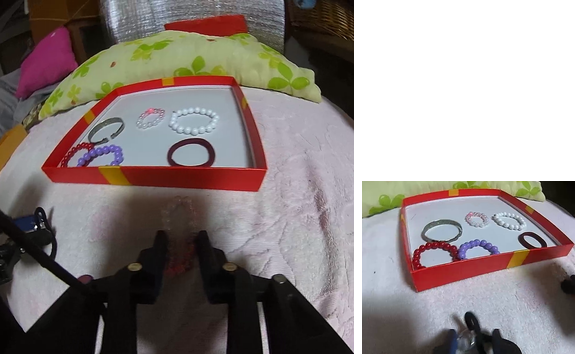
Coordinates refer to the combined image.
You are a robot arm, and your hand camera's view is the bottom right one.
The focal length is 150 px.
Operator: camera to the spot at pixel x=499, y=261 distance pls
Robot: I'd estimate 0.164m.
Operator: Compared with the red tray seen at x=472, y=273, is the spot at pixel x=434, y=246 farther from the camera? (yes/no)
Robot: yes
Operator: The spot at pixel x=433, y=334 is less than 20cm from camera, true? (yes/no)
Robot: yes
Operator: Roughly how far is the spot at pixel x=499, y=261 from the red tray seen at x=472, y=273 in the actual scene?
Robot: It's about 0.034m.
